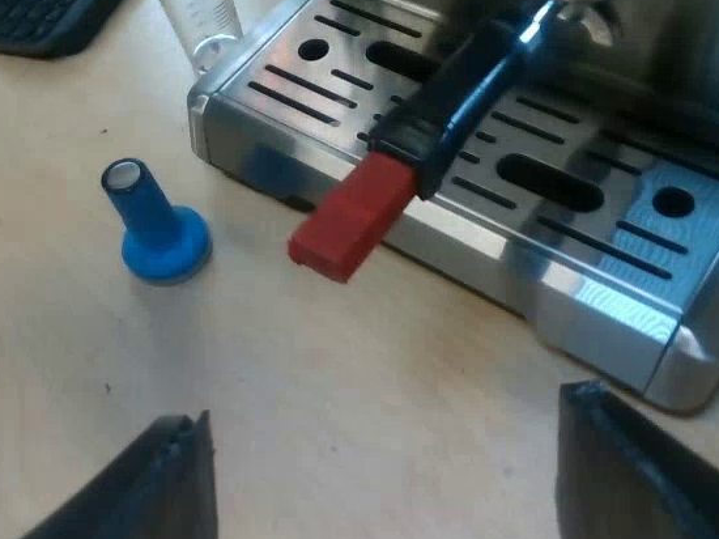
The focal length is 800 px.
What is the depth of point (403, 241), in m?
0.419
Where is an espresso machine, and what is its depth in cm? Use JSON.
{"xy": [569, 302], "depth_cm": 36.8}
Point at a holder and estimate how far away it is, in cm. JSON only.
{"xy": [445, 100], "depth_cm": 28.8}
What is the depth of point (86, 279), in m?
0.474
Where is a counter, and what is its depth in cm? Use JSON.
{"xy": [334, 394], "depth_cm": 41.2}
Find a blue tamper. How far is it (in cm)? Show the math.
Location: (157, 230)
Edge pixels: (100, 183), (196, 271)
Apparent span = sqrt((196 - 100)**2 + (271 - 183)**2) = 130 px
Physical span ~ 7.3 cm
Distance from the camera = focal length * physical span / apparent span = 800 * 7.3 / 130 = 44.9 cm
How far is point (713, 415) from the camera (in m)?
0.380
